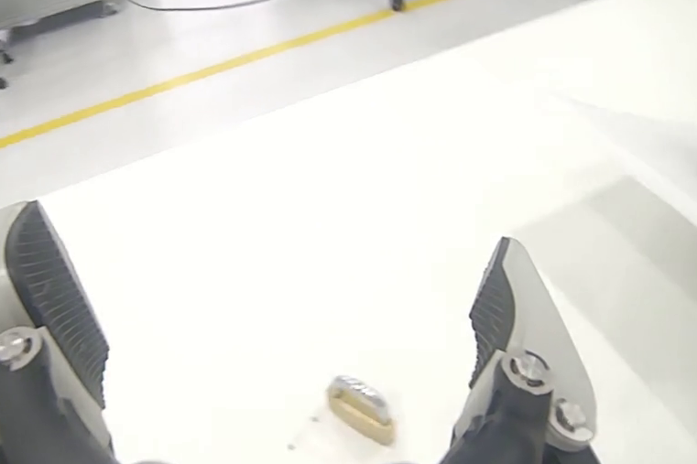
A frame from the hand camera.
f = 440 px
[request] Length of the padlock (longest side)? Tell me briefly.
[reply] About 0.051 m, I think.
